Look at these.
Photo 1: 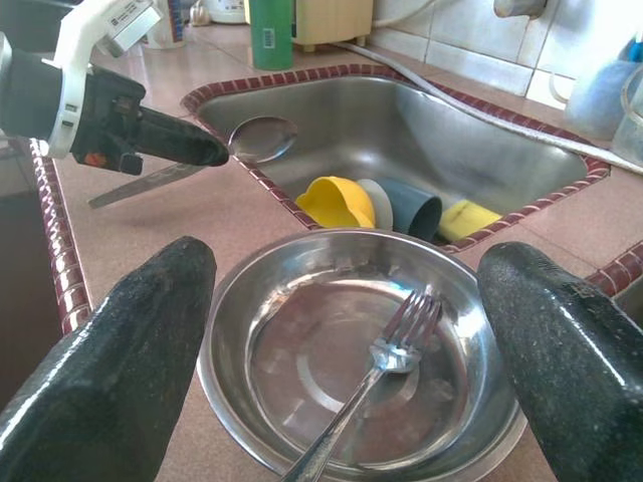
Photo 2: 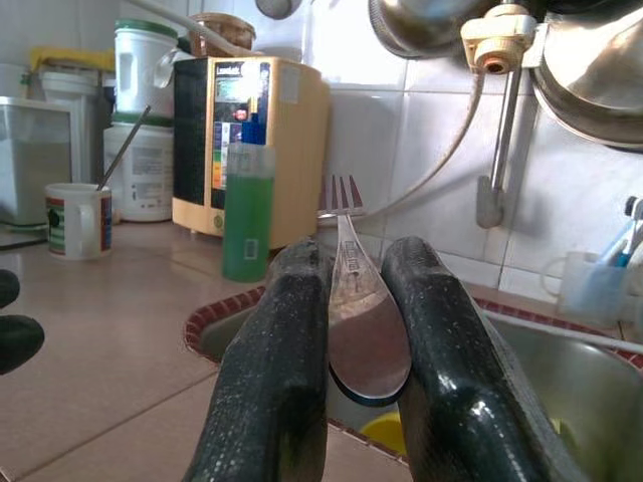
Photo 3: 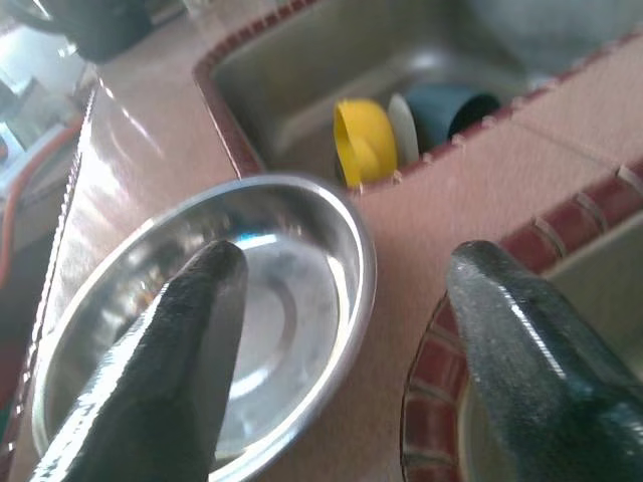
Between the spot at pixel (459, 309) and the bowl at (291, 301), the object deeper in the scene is the bowl at (291, 301).
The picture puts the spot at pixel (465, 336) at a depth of 0.09 m.
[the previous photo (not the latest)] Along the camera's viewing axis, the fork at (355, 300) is 0.09 m out.
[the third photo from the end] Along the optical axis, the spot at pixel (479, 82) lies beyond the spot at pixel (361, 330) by 0.37 m.
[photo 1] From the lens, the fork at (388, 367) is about 0.19 m away.
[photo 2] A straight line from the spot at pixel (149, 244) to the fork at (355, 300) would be 0.60 m long.
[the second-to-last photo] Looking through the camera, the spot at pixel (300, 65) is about 0.57 m away.
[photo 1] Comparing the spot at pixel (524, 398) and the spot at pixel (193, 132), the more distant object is the spot at pixel (193, 132).
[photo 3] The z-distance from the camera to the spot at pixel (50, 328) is 0.23 m.
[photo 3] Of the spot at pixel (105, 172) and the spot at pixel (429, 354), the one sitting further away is the spot at pixel (105, 172).
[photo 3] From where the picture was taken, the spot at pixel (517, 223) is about 0.16 m away.
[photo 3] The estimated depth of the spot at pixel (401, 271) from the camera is 0.17 m.
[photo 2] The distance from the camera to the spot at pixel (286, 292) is 0.07 m.
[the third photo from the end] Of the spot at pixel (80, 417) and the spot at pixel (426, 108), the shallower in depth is the spot at pixel (80, 417).
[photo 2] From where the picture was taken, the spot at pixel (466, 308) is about 0.07 m away.
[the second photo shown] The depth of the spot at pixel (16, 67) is 0.83 m.
